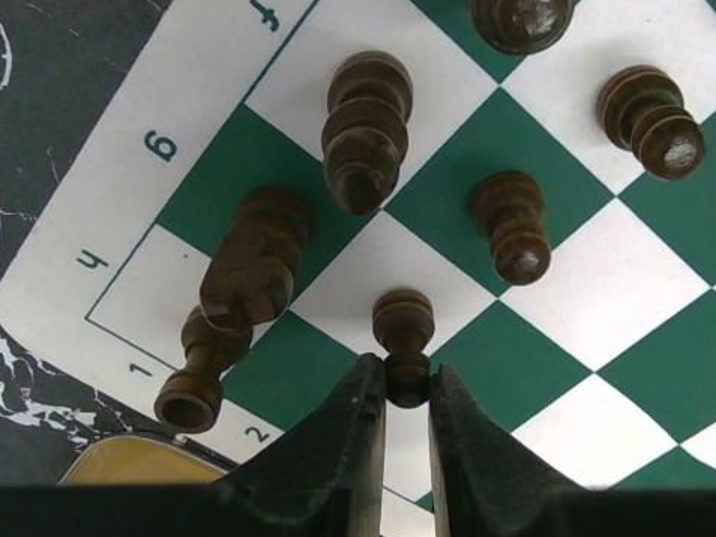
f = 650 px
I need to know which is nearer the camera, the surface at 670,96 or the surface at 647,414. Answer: The surface at 670,96 sits closer.
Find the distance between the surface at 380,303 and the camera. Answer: Looks like 6.2 inches.
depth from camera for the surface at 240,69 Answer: Depth: 5.2 inches.
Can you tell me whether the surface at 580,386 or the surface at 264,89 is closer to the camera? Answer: The surface at 264,89 is nearer.
